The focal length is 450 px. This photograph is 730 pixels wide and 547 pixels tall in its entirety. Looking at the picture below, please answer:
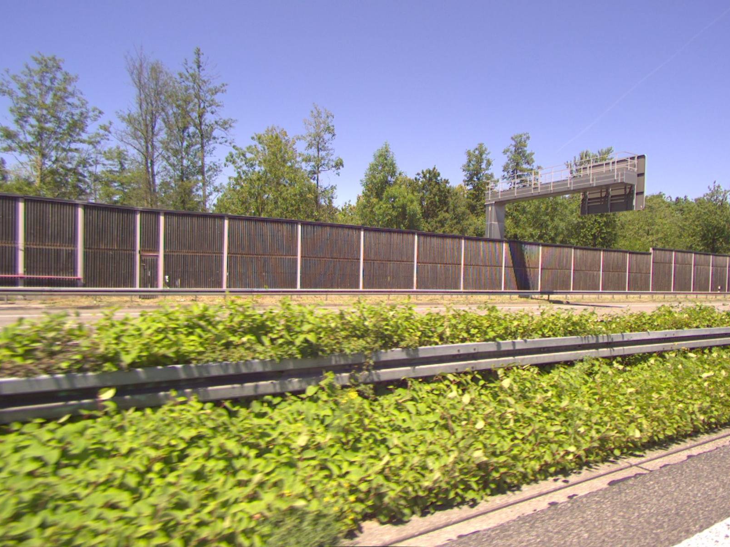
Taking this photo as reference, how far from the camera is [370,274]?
27.7 m

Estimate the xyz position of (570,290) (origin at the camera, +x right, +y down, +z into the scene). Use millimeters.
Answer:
(15720, 1218, 33998)

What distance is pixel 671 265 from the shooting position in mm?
45291

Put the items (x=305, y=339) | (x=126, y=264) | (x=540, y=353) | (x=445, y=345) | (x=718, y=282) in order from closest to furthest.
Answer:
(x=305, y=339)
(x=445, y=345)
(x=540, y=353)
(x=126, y=264)
(x=718, y=282)

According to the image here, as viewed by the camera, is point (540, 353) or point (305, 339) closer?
point (305, 339)

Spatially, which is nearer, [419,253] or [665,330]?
[665,330]

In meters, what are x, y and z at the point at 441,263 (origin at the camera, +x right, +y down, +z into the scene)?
(5.22, -0.66, 30.36)

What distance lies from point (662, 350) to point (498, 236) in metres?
27.2

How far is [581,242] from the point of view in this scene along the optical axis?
137 feet

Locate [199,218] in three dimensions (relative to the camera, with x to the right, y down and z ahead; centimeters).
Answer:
(-830, -265, 2276)

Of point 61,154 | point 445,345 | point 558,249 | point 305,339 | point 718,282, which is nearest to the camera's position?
point 305,339

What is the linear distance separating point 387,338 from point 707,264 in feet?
192

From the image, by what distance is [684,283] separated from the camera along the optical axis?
1840 inches

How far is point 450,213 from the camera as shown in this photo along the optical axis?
49.7m

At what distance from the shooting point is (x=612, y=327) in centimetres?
601

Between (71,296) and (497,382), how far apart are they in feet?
66.1

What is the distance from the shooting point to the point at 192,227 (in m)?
22.6

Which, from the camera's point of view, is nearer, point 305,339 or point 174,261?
point 305,339

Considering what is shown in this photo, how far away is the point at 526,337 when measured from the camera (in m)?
5.56

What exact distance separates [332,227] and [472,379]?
22.1 m

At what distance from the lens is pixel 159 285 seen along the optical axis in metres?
21.9

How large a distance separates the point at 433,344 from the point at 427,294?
82.9ft

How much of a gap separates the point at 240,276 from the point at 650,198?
43666 mm
